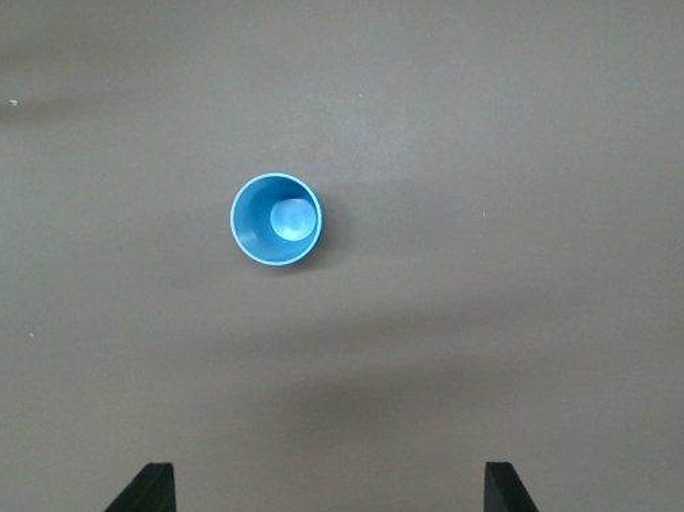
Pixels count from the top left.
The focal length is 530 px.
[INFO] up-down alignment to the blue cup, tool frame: up 10 centimetres
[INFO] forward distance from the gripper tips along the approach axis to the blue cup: 40 centimetres
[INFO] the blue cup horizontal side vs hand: left
